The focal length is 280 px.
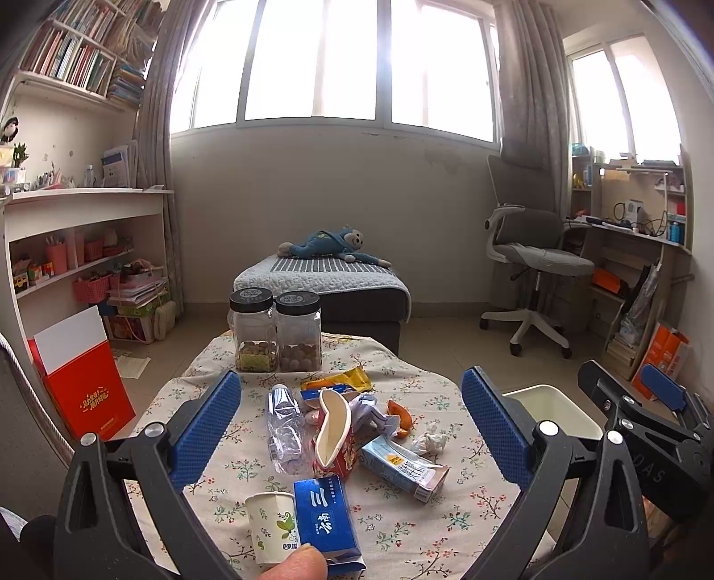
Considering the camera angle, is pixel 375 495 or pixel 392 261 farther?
pixel 392 261

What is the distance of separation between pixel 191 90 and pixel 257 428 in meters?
1.786

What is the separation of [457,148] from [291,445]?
5.220 feet

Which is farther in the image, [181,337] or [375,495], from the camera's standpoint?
[181,337]

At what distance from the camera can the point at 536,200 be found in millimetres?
1255

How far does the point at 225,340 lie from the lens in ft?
2.167

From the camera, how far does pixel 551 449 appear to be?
5.2cm

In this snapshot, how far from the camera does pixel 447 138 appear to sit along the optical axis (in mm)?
1300

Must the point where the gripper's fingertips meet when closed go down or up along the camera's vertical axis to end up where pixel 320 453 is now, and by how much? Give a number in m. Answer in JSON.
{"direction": "down", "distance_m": 0.142}

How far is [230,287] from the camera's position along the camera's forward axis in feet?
4.674

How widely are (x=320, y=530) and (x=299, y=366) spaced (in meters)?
0.378

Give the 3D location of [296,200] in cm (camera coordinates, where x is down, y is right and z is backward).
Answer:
(-48.1, -28.2, -133.0)

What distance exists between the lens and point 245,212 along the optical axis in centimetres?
131.3

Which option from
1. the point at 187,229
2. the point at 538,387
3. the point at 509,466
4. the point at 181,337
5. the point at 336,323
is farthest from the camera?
the point at 187,229

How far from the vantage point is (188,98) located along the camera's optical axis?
110.0 cm

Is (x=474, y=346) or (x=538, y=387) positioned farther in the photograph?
(x=474, y=346)

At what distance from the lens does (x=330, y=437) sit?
29.2cm

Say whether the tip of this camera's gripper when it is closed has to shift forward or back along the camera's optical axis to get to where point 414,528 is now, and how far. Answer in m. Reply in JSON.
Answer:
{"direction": "forward", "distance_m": 0.103}

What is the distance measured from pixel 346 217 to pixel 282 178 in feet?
1.276

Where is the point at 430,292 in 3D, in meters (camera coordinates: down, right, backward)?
(-0.020, 0.461, -1.560)

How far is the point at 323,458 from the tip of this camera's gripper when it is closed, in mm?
198

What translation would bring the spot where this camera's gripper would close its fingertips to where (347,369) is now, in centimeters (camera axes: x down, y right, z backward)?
(12.6, -0.9, -45.4)

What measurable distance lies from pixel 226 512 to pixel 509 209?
54.48 inches

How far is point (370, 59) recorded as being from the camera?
1.133 metres

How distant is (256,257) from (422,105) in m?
1.263

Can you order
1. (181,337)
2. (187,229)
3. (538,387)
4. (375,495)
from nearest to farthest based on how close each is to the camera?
(375,495) → (538,387) → (181,337) → (187,229)

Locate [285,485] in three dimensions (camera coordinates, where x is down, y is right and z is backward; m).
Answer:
(0.252, -0.088, -0.295)
